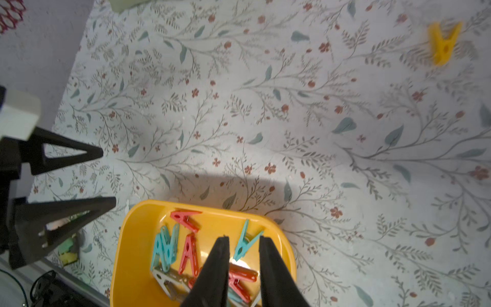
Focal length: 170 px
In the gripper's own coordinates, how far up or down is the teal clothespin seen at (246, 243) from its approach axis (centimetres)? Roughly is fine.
down: 14 cm
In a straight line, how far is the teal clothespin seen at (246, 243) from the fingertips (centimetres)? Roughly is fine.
18 cm
